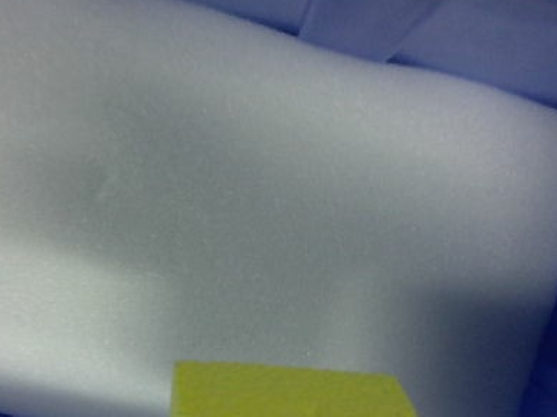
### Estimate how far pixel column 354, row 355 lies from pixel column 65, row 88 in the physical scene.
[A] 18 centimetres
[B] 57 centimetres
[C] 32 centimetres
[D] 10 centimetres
A

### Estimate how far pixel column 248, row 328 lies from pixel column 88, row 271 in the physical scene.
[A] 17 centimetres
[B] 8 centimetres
B

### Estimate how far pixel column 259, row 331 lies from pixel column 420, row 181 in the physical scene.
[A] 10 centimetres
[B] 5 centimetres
A

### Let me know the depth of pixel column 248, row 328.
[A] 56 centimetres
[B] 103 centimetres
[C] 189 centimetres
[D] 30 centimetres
D

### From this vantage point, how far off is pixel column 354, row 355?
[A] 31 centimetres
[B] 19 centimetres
A

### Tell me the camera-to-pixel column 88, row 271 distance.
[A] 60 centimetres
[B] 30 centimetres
B

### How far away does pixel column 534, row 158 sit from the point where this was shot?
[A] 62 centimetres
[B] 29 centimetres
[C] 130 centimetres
B

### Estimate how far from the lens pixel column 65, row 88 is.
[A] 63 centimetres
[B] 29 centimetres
B

